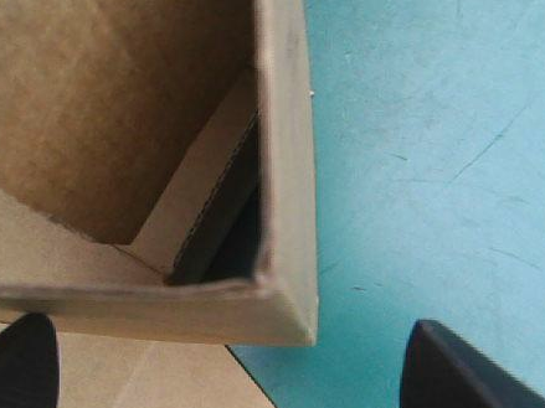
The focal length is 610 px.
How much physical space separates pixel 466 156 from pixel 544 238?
1.63 inches

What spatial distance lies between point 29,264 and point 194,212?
0.077 meters

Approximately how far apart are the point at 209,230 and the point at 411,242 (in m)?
0.081

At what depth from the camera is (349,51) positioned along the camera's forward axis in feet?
0.854

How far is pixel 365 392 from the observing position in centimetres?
24.0

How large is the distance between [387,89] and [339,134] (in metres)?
0.027

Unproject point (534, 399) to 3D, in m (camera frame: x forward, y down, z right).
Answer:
(0.093, 0.028, 0.038)

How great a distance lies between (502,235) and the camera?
243 millimetres

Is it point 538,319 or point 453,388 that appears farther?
point 538,319

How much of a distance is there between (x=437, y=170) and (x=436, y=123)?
0.76 inches

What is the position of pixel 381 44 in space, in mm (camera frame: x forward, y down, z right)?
(259, -66, 45)

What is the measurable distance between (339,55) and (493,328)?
0.406ft

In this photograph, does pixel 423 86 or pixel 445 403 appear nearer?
pixel 445 403

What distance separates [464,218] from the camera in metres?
0.245

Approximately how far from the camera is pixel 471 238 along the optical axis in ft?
0.800

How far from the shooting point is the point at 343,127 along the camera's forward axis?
0.256 metres

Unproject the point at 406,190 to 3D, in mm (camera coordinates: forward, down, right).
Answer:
(250, -5, 53)

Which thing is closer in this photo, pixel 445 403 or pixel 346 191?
pixel 445 403

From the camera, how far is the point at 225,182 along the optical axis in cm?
25.7

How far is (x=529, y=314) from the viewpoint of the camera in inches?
9.36

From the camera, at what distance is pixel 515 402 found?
0.092 metres
